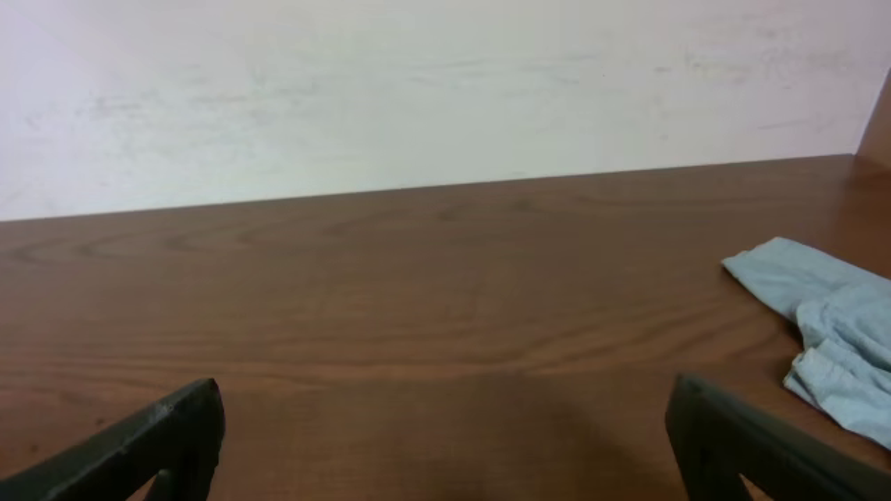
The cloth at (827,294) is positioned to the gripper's right.
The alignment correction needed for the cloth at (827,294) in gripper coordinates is 301 mm right and 107 mm down.
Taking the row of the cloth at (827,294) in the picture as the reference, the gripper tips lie below it.
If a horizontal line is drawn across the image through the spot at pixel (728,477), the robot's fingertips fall above it.
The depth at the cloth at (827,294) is 351 mm.
